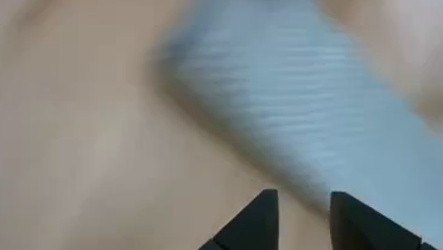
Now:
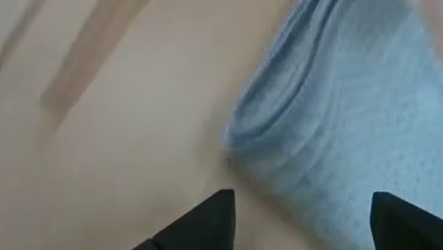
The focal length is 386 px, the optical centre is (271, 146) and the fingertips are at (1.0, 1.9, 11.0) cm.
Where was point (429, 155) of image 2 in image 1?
[336, 94]
